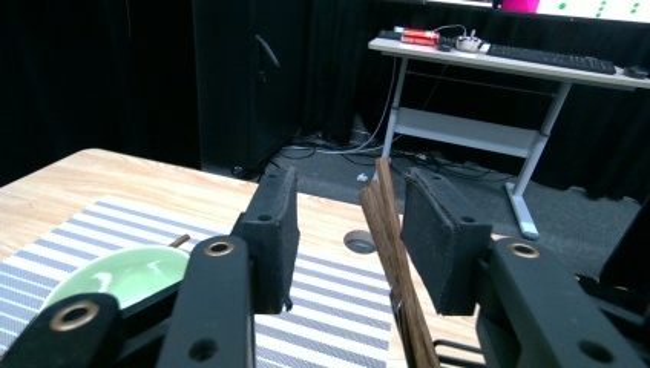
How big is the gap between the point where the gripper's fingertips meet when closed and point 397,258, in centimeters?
7.9

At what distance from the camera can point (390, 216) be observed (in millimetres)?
180

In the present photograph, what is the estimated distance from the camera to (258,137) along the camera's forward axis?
1690 millimetres

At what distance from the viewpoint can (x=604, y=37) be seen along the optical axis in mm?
1534

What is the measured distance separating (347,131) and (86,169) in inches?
67.60

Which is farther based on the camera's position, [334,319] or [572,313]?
[334,319]

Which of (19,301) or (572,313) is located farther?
(19,301)

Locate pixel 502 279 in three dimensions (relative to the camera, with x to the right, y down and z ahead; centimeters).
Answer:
(3.6, 1.9, 6.7)

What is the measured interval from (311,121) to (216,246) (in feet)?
7.225

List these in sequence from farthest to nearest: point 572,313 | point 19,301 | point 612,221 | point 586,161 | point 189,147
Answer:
point 586,161 → point 612,221 → point 189,147 → point 19,301 → point 572,313

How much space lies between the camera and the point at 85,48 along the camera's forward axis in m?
1.232

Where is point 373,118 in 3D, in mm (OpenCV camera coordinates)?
(318, -421, 2112)

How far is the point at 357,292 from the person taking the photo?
1.273 feet

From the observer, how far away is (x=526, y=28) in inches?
63.30

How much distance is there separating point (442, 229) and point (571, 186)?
7.599ft

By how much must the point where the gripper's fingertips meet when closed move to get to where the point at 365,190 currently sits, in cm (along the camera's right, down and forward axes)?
(1.6, -0.5, 8.2)

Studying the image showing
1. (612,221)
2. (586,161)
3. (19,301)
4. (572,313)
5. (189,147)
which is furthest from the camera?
(586,161)

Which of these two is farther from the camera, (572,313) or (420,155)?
(420,155)

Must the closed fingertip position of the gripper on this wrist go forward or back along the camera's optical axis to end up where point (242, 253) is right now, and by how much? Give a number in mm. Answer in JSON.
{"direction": "back", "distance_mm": 44}

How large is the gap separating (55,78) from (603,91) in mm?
2398

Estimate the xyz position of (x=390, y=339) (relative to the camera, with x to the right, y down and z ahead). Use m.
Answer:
(0.068, 0.158, 0.339)

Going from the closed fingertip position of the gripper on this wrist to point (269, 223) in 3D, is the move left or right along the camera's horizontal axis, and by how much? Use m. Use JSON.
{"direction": "left", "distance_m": 0.021}

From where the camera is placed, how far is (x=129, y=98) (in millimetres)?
1351

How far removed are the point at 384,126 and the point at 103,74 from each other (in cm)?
147.4

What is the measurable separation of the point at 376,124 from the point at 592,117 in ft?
3.728

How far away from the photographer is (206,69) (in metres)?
1.483

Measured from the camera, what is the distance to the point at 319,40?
6.444 ft
